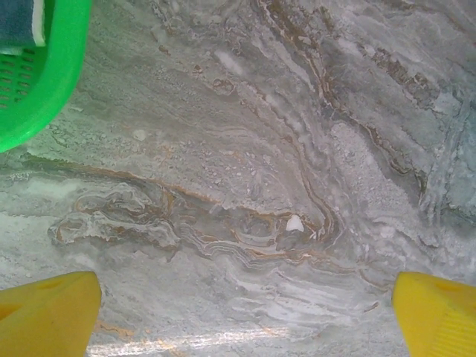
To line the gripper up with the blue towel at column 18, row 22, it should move 15 cm to the left and 8 cm up.
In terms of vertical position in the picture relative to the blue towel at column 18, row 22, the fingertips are further down.
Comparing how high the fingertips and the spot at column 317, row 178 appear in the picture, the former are lower.
